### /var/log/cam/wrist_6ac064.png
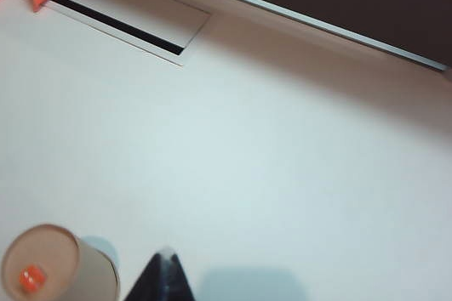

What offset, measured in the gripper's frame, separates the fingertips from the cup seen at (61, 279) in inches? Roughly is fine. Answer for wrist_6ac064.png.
3 inches left, then 6 inches down, then 4 inches forward

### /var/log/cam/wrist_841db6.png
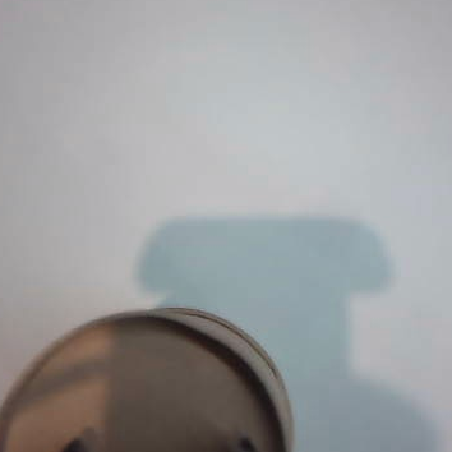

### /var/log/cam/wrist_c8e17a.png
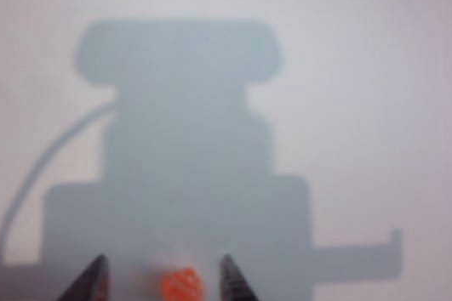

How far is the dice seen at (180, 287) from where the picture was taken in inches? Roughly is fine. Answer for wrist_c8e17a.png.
About 6 inches

